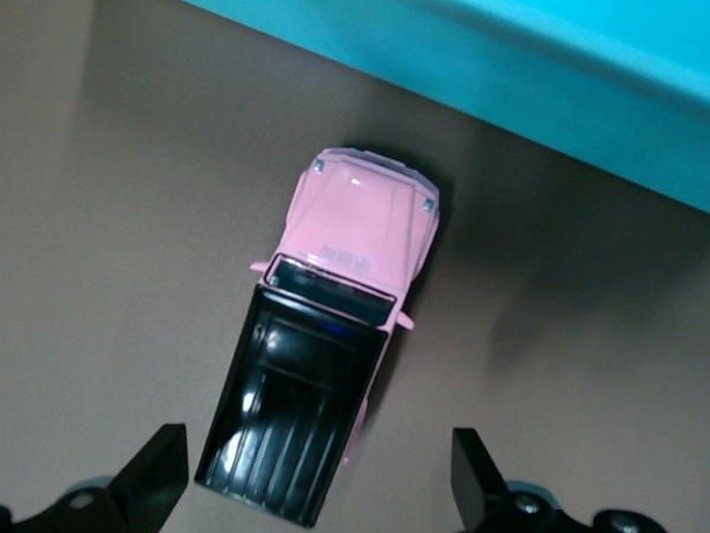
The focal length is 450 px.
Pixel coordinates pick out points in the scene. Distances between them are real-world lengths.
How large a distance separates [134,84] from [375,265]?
0.126 meters

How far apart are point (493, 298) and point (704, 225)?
0.082 meters

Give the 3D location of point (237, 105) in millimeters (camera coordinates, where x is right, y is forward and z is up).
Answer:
(-47, 180, 64)

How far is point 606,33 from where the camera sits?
16.5 centimetres

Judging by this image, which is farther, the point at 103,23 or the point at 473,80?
the point at 103,23

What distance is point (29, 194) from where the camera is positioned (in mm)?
192

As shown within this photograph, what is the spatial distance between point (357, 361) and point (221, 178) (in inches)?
3.76

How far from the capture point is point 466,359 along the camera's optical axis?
18.2 cm

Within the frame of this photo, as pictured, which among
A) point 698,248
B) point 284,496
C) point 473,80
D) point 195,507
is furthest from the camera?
point 195,507

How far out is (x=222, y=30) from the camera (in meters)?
0.177

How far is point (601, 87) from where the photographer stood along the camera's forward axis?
90 millimetres

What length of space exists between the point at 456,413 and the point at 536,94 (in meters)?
0.126

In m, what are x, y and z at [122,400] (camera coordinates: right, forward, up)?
(-0.104, 0.198, -0.060)

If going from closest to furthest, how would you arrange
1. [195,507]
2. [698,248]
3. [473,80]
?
[473,80] → [698,248] → [195,507]

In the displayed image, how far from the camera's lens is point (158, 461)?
128 millimetres

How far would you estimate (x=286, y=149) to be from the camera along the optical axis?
18.0 centimetres

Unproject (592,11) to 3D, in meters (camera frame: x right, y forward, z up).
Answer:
(0.086, 0.164, 0.093)

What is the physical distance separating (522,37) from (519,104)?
0.166 feet

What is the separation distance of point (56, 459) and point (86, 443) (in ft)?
0.059

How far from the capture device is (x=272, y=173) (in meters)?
0.181

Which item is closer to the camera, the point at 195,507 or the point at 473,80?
the point at 473,80

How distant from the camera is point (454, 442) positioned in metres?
0.141
